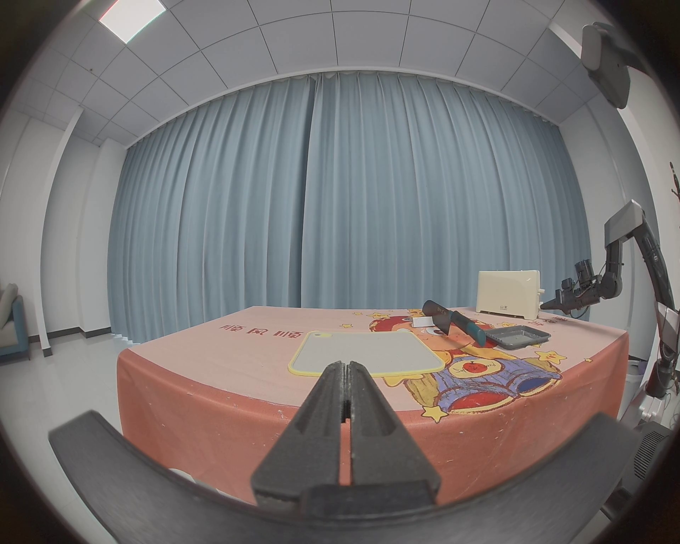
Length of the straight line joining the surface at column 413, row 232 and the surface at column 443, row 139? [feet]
2.9 ft.
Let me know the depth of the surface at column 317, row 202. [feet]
4.1 ft.
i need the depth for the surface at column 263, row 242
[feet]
4.2 ft.
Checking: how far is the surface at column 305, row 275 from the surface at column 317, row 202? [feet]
1.7 ft.
